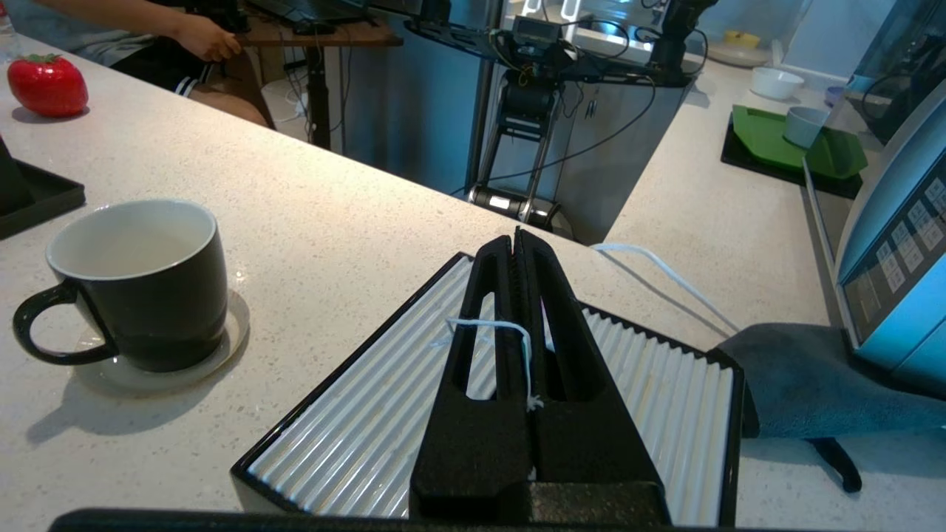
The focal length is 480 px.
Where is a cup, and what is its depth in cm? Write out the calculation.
Location: (136, 256)
Endpoints: (116, 355), (128, 203)
Size in pixels = √((128 − 116)² + (355 − 203)²) = 152 px
True size ≈ 10.1 cm
Depth = focal length × true size / size in pixels = 480 × 10.1 / 152 = 31.9 cm
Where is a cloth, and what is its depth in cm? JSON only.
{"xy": [97, 43], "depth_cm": 105.7}
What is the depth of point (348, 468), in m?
0.131
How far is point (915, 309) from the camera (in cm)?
34.2
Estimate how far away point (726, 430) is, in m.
0.159
